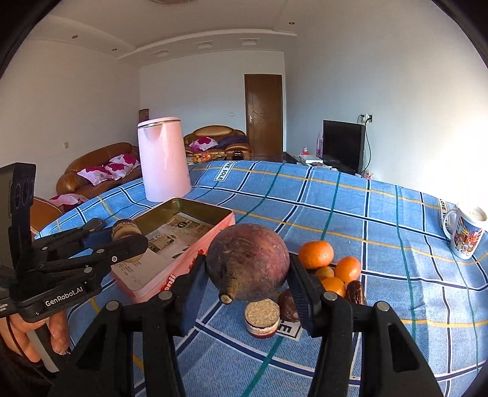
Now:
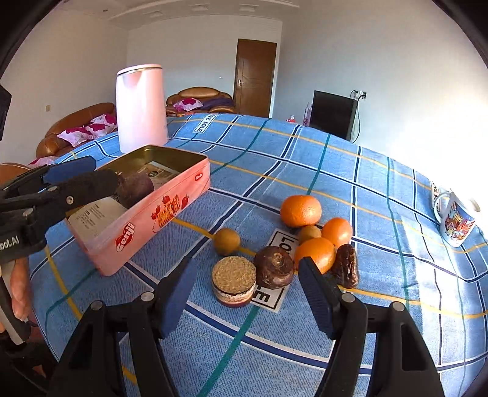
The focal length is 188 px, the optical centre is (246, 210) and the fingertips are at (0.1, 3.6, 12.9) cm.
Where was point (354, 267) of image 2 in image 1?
[361, 299]
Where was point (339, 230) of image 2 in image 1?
[349, 268]
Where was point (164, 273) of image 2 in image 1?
[203, 314]
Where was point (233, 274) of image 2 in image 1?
[261, 313]
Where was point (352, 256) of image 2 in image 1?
[359, 290]
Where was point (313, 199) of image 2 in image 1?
[326, 243]
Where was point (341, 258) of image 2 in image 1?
[349, 293]
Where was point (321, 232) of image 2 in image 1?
[334, 272]
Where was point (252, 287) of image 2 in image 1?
[277, 321]
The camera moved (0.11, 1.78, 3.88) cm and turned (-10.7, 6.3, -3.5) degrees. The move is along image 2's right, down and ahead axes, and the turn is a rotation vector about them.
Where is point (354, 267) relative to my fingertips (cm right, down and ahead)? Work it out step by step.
In image 1: (361, 299)
Lens distortion: too large to triangulate
Depth: about 13.9 cm
Right of the camera: about 9.5 cm
Down from the camera: about 5.0 cm
Offset = (right, down, depth) - fingertips = (9.5, 5.0, 13.9) - (0.1, 3.6, 12.9) = (9.4, 1.4, 1.0) cm
Between the fingers? no
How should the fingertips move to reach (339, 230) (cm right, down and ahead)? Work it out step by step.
In image 1: (349, 268)
Lens distortion: too large to triangulate
Depth: about 18.1 cm
Right of the camera: about 9.9 cm
Down from the camera: about 2.1 cm
Offset = (right, down, depth) - fingertips = (9.9, 2.1, 18.1) - (0.1, 3.6, 12.9) = (9.8, -1.5, 5.2) cm
Between the fingers? no
